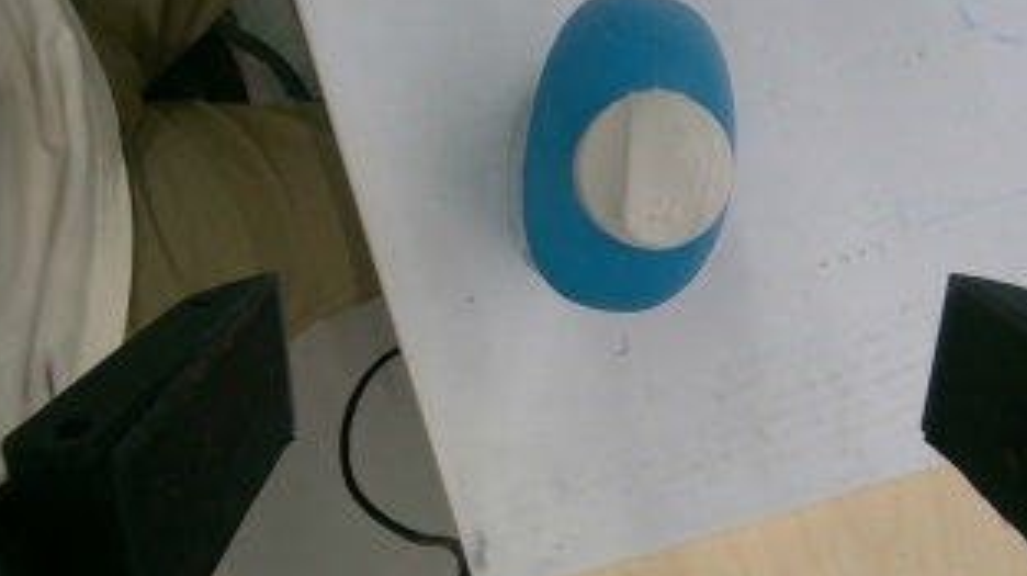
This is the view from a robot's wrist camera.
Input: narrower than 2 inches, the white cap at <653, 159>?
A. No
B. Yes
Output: B.
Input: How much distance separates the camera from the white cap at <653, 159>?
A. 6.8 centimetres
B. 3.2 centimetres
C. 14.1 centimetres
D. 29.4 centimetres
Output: C.
